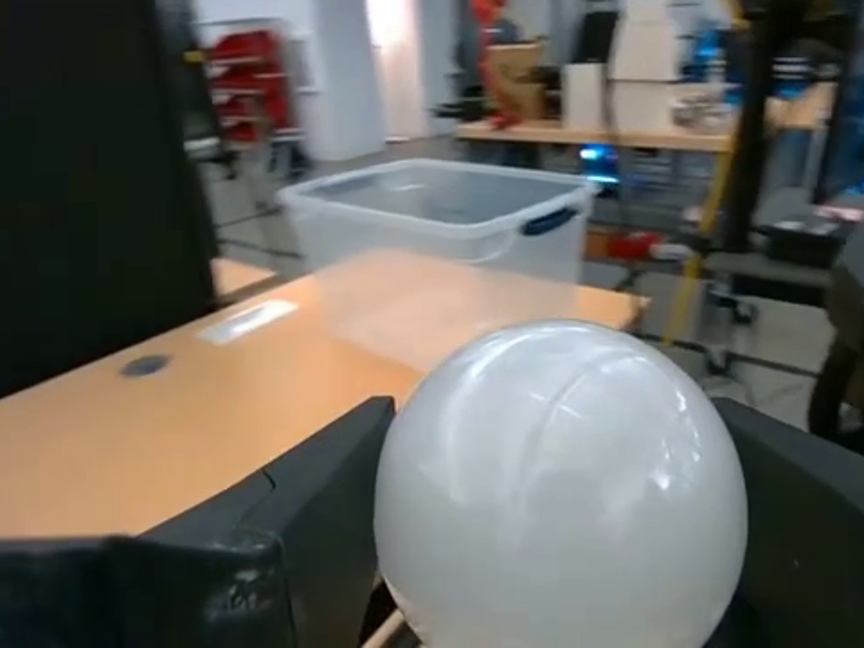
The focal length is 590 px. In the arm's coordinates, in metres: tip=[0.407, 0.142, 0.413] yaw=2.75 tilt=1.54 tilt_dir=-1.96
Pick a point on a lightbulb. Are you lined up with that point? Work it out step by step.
Lightbulb: pixel (558, 485)
Where the gripper would land if it went straight down: (559, 431)
Error right in the picture ~ -0.003 m
Error up in the picture ~ -0.025 m
Picture right, in the arm's axes = (cos(yaw), sin(yaw)) = (cos(2.75), sin(2.75)) = (-0.924, 0.382)
Picture up, in the arm's axes = (-sin(yaw), cos(yaw)) = (-0.382, -0.924)
Move = error right * picture right + error up * picture up = -0.003 * (-0.924, 0.382) + (-0.025) * (-0.382, -0.924) = (0.012, 0.022) m
Goal = tip + move = (0.407, 0.142) + (0.012, 0.022) = (0.419, 0.164) m
Length of the move = sqrt(0.012**2 + 0.022**2) = 0.025 m
Lined up (within 0.02 m)? 0.025 >= 0.02, so no
